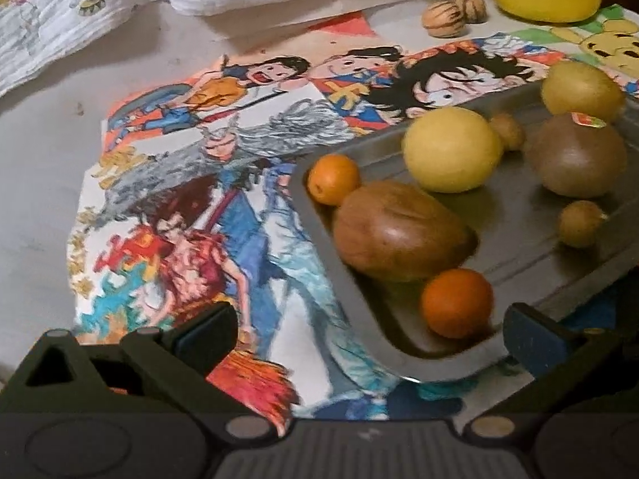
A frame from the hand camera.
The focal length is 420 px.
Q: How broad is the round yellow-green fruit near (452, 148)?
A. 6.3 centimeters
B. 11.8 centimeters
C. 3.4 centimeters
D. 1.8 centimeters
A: A. 6.3 centimeters
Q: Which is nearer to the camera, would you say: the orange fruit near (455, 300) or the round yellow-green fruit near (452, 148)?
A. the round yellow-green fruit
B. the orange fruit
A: B. the orange fruit
